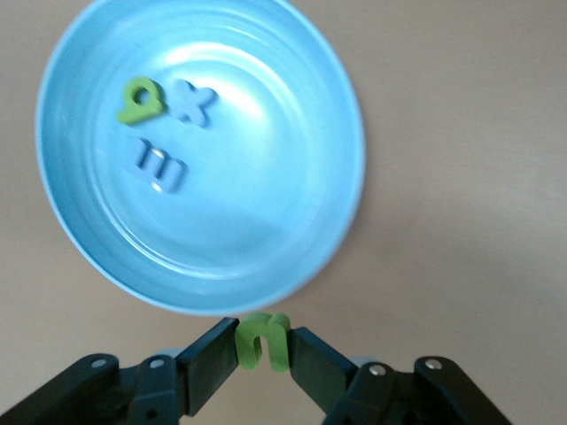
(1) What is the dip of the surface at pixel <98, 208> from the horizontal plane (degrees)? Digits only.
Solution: 30
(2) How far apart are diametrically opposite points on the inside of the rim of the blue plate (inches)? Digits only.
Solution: 7.4
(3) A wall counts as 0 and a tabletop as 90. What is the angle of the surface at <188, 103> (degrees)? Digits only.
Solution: 87
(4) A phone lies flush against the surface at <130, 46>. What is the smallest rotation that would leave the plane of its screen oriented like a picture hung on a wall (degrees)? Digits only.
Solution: 67
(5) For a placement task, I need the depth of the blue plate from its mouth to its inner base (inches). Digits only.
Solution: 0.9
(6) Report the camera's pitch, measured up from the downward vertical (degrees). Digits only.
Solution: 15
